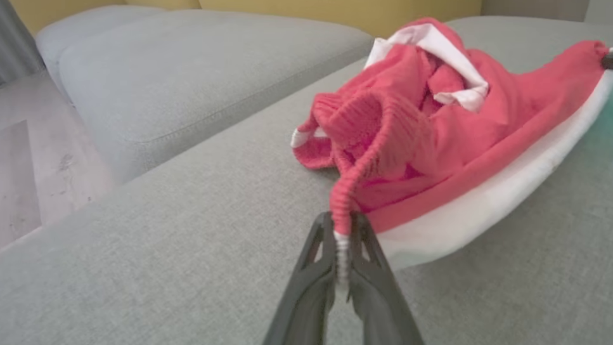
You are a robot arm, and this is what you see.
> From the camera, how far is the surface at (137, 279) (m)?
Roughly 0.193 m
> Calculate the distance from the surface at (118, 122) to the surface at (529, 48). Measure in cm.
Roughly 60.4 cm
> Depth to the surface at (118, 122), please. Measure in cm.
Roughly 53.4 cm
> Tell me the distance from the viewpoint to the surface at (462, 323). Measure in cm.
Roughly 12.8 cm
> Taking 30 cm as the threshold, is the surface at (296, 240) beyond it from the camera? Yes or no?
No
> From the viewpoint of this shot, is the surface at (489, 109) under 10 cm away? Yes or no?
No
